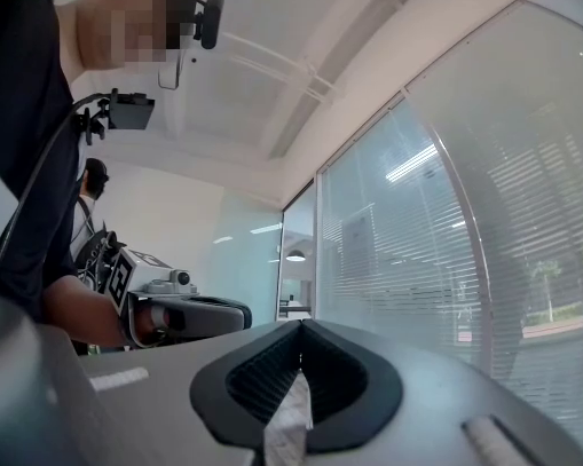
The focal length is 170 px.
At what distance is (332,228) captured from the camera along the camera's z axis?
123.6 centimetres

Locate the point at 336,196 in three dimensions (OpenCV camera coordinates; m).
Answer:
(0.337, -0.280, 1.275)

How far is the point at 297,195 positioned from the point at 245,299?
1285mm

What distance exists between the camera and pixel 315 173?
159.9 centimetres

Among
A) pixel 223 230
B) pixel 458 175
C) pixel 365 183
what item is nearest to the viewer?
pixel 458 175

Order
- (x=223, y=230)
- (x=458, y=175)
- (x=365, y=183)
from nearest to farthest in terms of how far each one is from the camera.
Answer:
(x=458, y=175)
(x=365, y=183)
(x=223, y=230)

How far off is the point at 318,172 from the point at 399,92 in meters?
0.926

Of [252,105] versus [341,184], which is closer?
[341,184]

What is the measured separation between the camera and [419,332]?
0.533 m

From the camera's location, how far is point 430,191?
2.011 feet

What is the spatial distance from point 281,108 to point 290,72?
1.542 feet

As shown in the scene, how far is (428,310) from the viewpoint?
0.527 meters

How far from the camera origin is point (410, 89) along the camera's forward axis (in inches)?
28.47

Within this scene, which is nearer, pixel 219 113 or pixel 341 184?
pixel 341 184

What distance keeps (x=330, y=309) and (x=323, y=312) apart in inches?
2.94

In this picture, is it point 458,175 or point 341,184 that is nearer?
point 458,175

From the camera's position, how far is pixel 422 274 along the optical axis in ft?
1.951

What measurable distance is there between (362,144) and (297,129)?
4.990ft

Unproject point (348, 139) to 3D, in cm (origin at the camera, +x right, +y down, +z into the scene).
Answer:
(44.3, -74.3, 122.7)

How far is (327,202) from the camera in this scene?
1376mm

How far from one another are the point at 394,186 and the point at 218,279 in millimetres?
1775

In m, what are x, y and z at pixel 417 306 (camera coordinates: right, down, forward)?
(0.511, 0.302, 0.576)

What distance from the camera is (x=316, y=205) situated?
146.0 centimetres
